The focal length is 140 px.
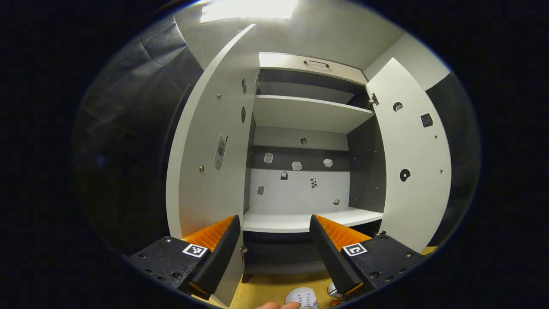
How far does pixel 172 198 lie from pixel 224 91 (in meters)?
0.160

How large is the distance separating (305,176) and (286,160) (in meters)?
0.117

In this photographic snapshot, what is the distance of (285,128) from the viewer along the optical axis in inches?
25.51

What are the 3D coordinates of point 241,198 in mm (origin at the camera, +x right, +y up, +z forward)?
(-74, -110, 285)

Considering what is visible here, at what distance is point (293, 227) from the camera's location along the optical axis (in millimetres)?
332

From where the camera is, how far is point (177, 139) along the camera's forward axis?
0.095 meters

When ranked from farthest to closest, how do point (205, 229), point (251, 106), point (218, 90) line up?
point (251, 106)
point (218, 90)
point (205, 229)

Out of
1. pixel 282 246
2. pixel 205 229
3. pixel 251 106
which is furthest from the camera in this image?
pixel 282 246

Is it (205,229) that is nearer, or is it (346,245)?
(346,245)

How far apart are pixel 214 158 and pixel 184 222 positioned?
0.305 feet

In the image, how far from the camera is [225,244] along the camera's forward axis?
89 millimetres

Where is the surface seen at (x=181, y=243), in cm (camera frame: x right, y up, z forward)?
(-6.8, -7.3, 6.2)

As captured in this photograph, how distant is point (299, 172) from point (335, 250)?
0.537 meters

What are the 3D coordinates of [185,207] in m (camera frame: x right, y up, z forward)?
(-0.076, -0.051, 0.091)

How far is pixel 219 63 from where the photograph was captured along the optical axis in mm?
124

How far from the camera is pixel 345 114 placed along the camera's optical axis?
467 millimetres

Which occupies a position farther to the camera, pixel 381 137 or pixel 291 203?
pixel 291 203

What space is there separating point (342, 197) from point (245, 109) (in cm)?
59.6

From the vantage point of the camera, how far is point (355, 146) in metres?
0.564

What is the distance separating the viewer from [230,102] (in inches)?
7.62

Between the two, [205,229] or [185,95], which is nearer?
[205,229]

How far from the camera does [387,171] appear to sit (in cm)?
33.6

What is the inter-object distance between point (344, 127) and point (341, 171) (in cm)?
24.3
